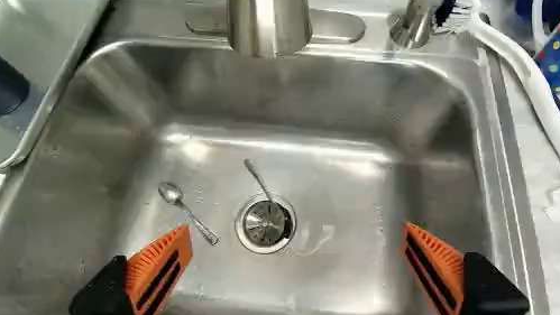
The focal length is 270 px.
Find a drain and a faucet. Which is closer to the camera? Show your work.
Drain: pixel (265, 224), depth ~ 50.2 cm
Faucet: pixel (267, 3), depth ~ 14.5 cm
Depths: 14.5 < 50.2
Closer to the camera: faucet
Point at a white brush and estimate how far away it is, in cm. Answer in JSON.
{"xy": [465, 18], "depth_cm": 34.9}
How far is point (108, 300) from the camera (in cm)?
11.1
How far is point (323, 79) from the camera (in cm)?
40.9
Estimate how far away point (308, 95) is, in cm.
44.5
